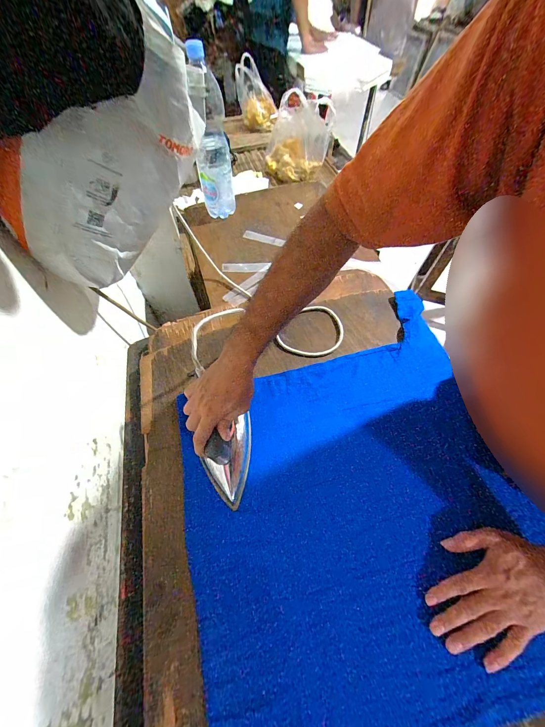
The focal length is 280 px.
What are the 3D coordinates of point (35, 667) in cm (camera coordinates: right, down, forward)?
(-23.5, 30.3, 27.9)

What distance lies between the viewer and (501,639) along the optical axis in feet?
1.132

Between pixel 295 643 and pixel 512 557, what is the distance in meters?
0.307

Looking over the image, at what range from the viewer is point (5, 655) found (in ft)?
0.836

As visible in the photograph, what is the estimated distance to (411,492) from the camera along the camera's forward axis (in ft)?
1.481

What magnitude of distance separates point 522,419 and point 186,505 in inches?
21.91

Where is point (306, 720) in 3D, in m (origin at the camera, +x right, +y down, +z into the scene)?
(0.040, 0.419, 0.330)

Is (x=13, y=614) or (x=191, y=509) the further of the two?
(x=191, y=509)

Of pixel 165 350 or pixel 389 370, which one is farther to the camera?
pixel 165 350

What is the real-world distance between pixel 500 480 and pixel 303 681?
1.288ft

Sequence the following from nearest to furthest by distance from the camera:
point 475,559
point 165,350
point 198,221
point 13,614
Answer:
point 13,614
point 475,559
point 165,350
point 198,221

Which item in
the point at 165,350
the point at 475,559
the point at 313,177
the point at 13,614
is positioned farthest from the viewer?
the point at 313,177

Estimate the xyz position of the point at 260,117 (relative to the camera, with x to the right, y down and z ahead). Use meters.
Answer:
(-0.051, -1.026, 1.171)

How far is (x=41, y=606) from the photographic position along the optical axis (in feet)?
0.978

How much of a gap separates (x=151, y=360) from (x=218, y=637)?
1.575 ft

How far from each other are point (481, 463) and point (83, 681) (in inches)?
24.25

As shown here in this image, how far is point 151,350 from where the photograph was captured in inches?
24.67

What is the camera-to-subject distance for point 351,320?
0.618 metres

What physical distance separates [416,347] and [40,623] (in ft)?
2.230

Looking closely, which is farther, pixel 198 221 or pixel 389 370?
pixel 198 221

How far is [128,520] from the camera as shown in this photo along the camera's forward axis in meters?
0.491

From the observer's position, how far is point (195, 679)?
1.164 feet

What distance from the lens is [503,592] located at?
0.350 metres
